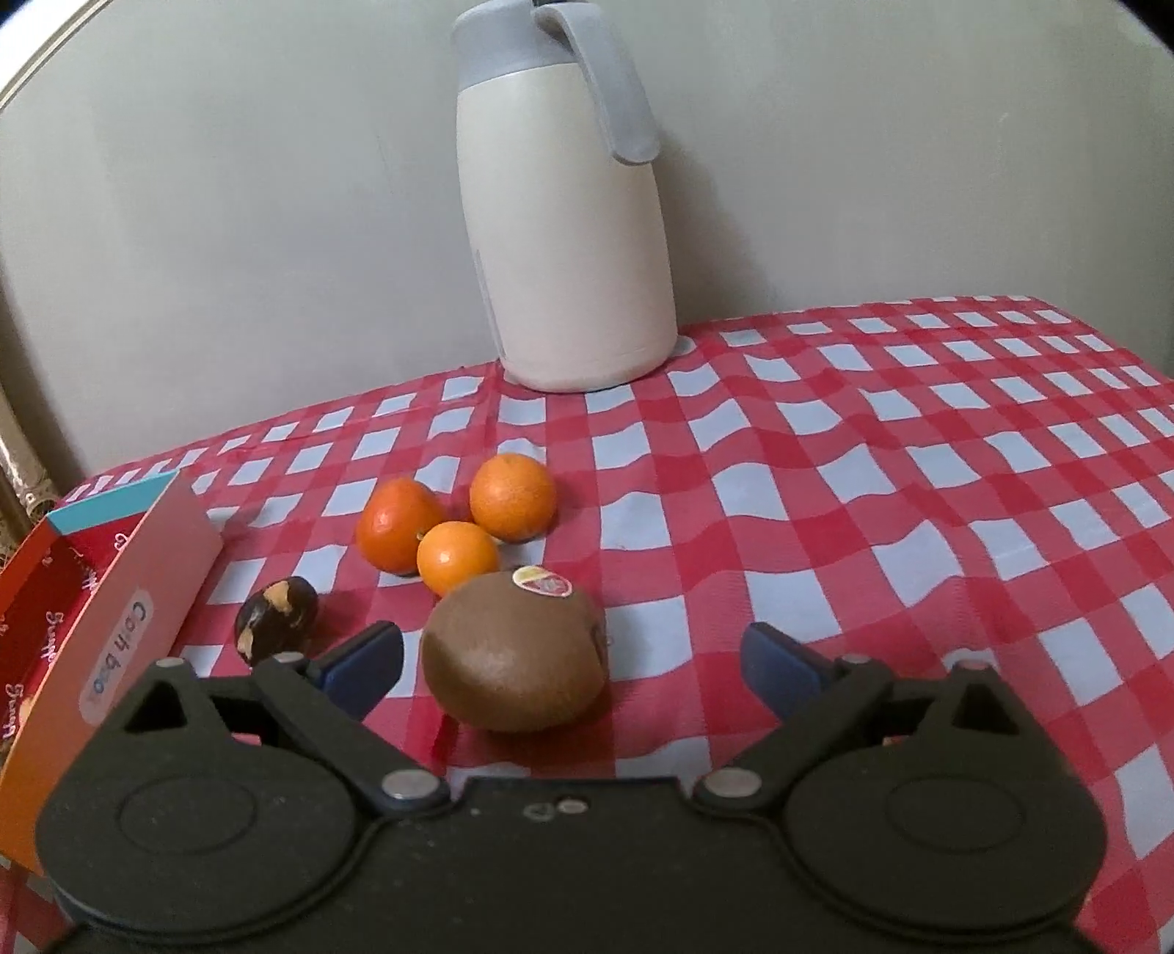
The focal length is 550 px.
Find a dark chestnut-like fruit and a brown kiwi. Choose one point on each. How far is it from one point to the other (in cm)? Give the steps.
Dark chestnut-like fruit: pixel (275, 617), depth ≈ 18.8 cm
Brown kiwi: pixel (517, 660), depth ≈ 14.8 cm
Difference in the image plane ≈ 10.1 cm
Depth difference = 18.8 − 14.8 = 4.0 cm
Distance = √(difference in the image plane² + depth difference²) = √(10.1² + 4.0²) = 10.9 cm
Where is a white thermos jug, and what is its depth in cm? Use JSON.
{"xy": [563, 219], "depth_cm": 28.8}
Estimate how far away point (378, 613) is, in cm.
22.3
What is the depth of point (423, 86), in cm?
33.9
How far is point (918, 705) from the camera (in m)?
0.072
